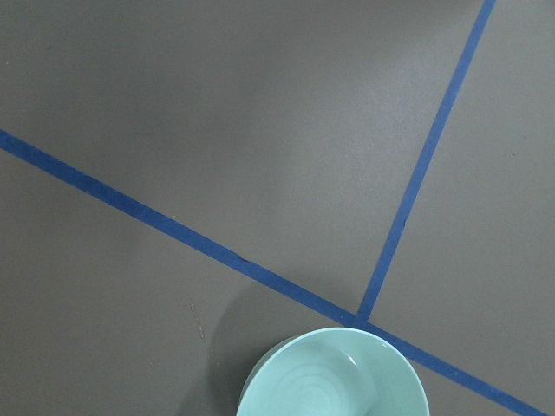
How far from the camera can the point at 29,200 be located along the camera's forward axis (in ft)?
0.792

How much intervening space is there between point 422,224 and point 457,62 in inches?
5.51

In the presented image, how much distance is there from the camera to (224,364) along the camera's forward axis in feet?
0.848

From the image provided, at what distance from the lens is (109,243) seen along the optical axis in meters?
0.250

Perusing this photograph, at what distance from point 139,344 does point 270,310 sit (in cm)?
8.5

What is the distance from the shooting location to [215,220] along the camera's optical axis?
267 mm

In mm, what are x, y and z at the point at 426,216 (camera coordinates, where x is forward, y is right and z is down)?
(308, 114, 5)

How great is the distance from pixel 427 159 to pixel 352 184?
0.221ft

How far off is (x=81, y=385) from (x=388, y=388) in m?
0.189

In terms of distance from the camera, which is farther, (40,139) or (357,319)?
(357,319)

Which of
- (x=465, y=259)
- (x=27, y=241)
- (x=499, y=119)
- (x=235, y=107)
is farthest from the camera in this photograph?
(x=499, y=119)

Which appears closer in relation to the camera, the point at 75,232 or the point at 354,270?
the point at 75,232

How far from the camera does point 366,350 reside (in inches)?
10.00

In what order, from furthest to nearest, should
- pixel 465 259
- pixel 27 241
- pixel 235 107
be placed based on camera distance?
pixel 465 259
pixel 235 107
pixel 27 241

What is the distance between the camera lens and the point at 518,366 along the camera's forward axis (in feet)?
1.031

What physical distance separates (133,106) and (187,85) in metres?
0.038

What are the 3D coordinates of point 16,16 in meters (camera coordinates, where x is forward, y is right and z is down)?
(0.251, -0.164, -0.122)

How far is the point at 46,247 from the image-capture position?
24.1 cm

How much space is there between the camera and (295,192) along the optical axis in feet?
0.930

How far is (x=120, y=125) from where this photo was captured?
25.9 centimetres

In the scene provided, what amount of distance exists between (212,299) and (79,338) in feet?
0.265

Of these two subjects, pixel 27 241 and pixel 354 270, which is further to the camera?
pixel 354 270

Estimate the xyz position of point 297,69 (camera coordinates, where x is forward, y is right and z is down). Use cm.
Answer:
(29.4, 1.5, -10.2)
